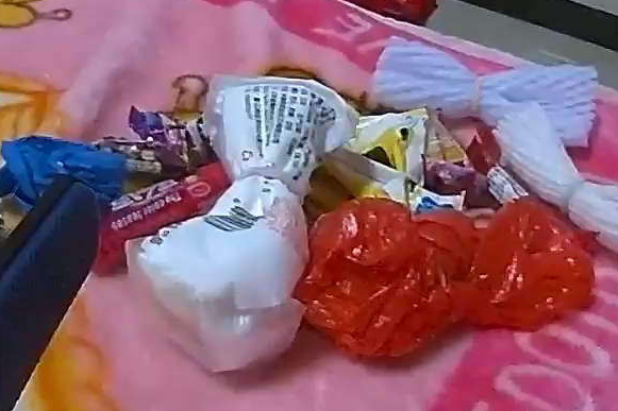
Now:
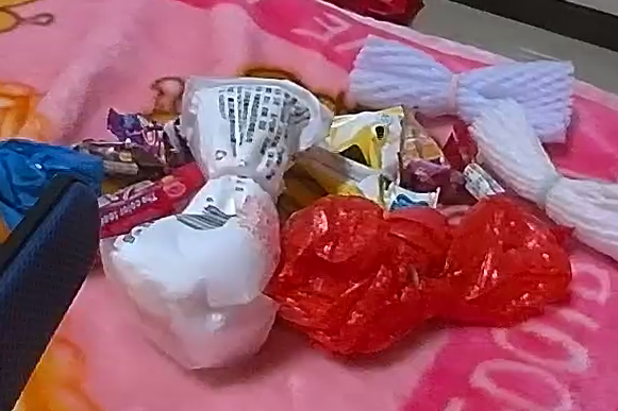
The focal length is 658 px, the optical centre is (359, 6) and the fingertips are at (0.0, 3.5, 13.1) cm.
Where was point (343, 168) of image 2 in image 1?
[368, 170]
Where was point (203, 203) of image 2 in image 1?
[230, 204]
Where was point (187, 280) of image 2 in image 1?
[215, 283]
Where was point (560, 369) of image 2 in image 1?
[582, 373]
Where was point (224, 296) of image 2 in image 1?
[252, 299]
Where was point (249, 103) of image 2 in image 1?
[275, 103]
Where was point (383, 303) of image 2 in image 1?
[410, 306]
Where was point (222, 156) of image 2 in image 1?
[249, 157]
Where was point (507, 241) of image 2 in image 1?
[532, 245]
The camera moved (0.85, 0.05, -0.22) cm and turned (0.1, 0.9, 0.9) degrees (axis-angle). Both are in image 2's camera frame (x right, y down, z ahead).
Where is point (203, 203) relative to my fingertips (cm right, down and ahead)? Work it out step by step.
In image 1: (230, 204)
Lens distortion: too large to triangulate
Depth ~ 25.9 cm
Right of the camera ~ -6.5 cm
Down from the camera ~ 8.2 cm
Offset = (right, down, depth) - fingertips = (-6.5, 8.2, 25.9) - (0.0, 3.5, 13.1) = (-6.5, 4.7, 12.8) cm
Between the fingers? no
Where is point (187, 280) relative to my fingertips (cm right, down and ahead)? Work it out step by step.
In image 1: (215, 283)
Lens distortion: too large to triangulate
Depth ~ 21.4 cm
Right of the camera ~ -6.1 cm
Down from the camera ~ 9.8 cm
Offset = (right, down, depth) - fingertips = (-6.1, 9.8, 21.4) - (0.0, 3.5, 13.1) = (-6.1, 6.3, 8.3) cm
Between the fingers? no
